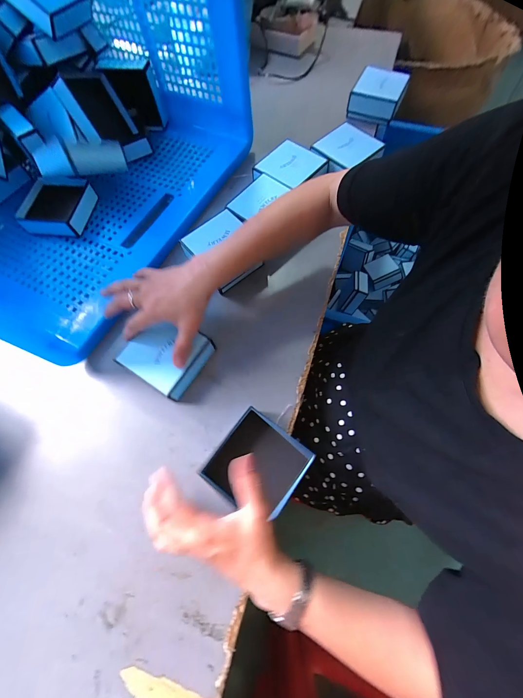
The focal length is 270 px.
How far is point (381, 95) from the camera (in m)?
0.559
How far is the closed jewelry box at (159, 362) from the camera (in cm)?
38.6
